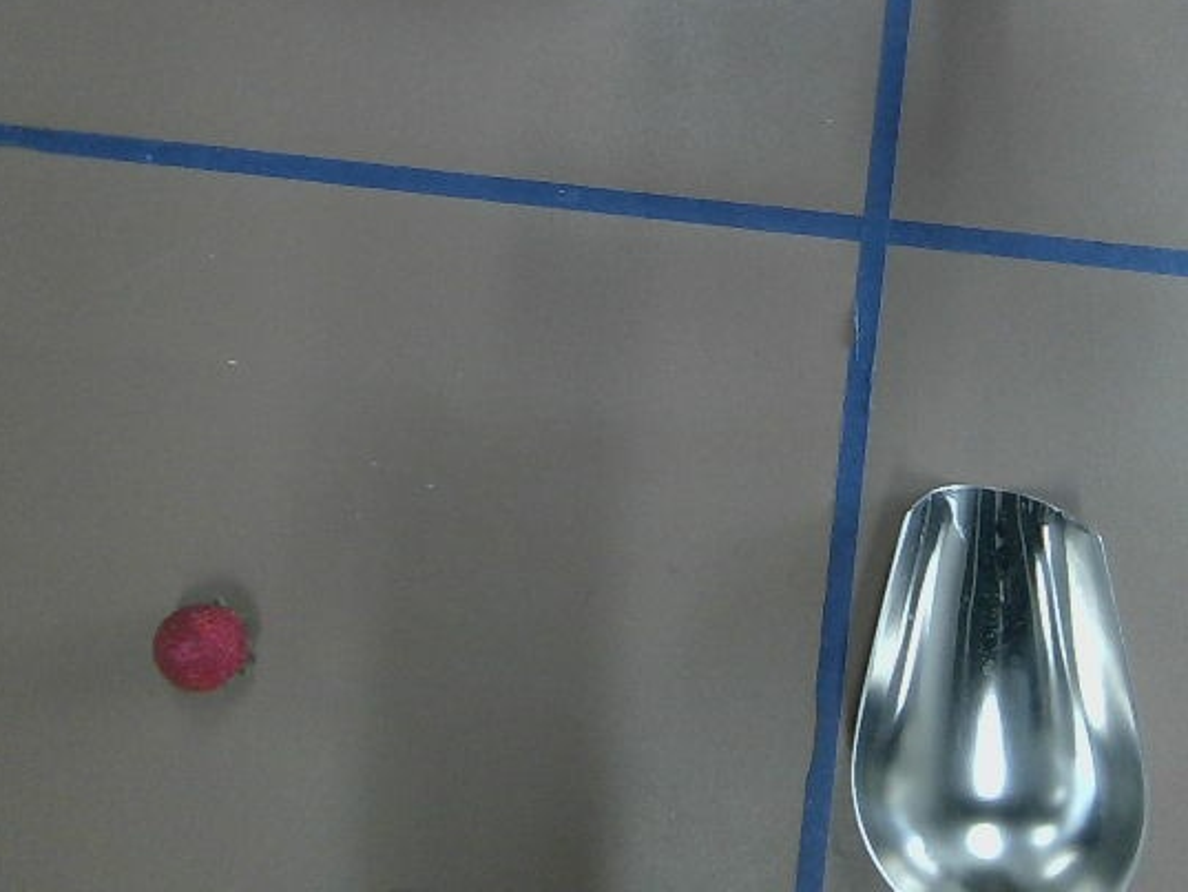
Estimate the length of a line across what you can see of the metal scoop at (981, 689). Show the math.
True size ≈ 9.3 cm
Endpoints: (863, 689), (1129, 689)
Apparent size = 1129 - 863 = 266 px
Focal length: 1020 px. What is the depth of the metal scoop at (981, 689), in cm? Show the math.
Depth = focal length × true size / apparent size = 1020 × 9.3 / 266 = 35.7 cm
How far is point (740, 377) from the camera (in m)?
0.39
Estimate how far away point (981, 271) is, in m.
0.40
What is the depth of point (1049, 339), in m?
0.39
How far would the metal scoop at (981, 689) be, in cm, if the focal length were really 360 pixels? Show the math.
Depth = focal length × true size / apparent size = 360 × 9.3 / 266 = 12.6 cm
